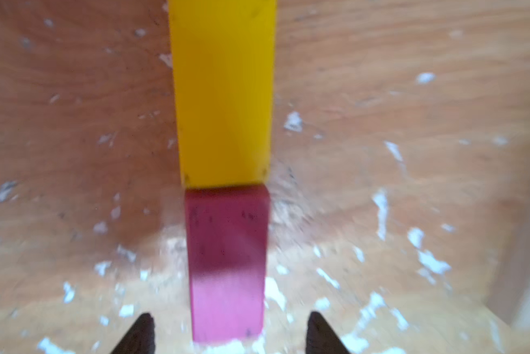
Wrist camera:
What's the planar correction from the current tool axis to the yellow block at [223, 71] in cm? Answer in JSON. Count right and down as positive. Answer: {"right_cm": 0, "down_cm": -8}
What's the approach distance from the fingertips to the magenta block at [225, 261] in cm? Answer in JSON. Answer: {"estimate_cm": 1}
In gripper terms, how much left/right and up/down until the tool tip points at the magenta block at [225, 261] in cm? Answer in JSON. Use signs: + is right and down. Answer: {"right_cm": 0, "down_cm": -2}
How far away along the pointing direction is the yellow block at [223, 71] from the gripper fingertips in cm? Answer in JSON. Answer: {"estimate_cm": 2}
